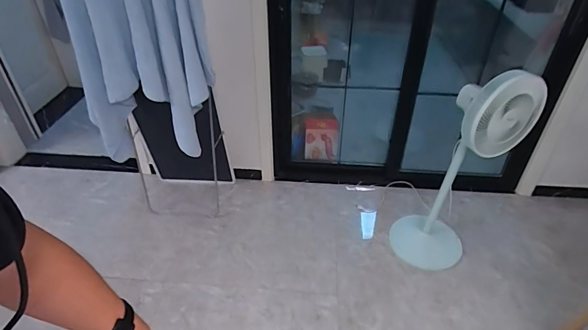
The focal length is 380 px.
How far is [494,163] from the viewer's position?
1.997m

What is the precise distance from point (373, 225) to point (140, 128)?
1.365 m

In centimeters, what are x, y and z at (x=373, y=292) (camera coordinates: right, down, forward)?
(38.7, 62.5, 184.4)

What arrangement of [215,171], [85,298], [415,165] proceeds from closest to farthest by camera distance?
1. [85,298]
2. [215,171]
3. [415,165]

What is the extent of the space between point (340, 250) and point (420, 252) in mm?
406

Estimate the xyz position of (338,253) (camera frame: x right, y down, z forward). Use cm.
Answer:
(23.1, 45.8, 195.4)

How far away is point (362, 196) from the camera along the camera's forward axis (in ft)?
7.200

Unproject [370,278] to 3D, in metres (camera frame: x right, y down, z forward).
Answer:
(0.379, 0.563, 1.878)

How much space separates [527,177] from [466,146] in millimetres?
1066

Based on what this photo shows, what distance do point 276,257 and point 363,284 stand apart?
46.4 cm

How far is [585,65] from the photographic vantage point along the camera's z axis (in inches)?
81.54

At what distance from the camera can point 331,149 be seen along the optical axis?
7.394ft

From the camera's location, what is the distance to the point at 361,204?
2.116 meters

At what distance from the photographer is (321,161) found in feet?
7.413

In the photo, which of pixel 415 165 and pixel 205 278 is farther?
pixel 415 165

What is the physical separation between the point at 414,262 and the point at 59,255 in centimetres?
177.3

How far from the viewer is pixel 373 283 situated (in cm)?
186.0

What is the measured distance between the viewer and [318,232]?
195.5 cm

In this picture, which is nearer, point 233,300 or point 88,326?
point 88,326

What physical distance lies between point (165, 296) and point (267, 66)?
1.228m

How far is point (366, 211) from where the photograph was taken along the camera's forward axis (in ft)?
6.974

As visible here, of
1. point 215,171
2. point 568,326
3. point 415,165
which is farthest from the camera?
point 415,165

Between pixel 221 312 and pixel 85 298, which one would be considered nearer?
pixel 85 298
